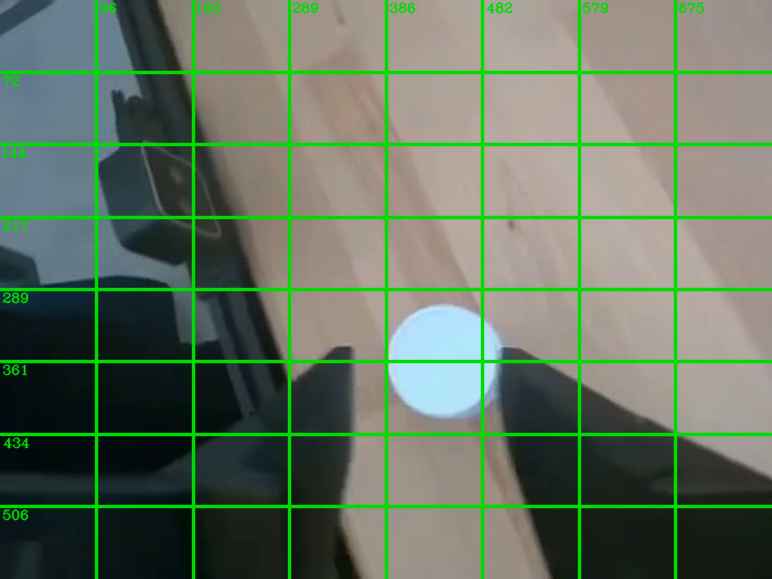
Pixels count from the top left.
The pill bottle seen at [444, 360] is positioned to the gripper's right.
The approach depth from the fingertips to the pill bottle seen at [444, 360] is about 48 millimetres.
